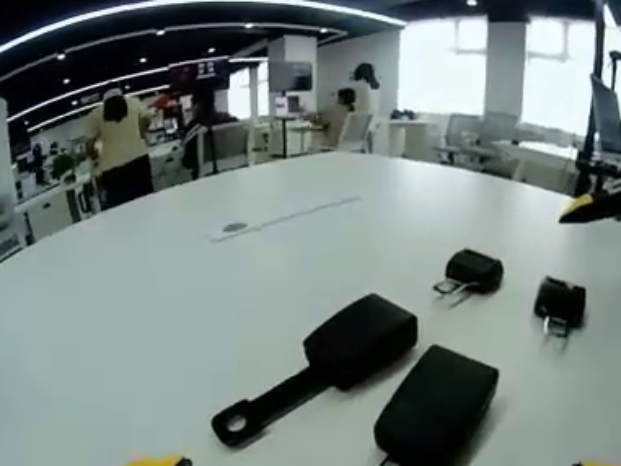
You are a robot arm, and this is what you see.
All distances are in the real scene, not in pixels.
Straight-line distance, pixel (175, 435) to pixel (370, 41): 6.33m.
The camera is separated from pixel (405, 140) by 4.39m.
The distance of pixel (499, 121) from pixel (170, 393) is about 4.56m.
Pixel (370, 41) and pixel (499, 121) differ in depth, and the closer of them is pixel (499, 121).
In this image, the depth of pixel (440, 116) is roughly 4.51m.
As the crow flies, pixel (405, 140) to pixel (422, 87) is 1.16m.
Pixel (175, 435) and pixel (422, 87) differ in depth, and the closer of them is pixel (175, 435).
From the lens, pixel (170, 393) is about 0.22m away.
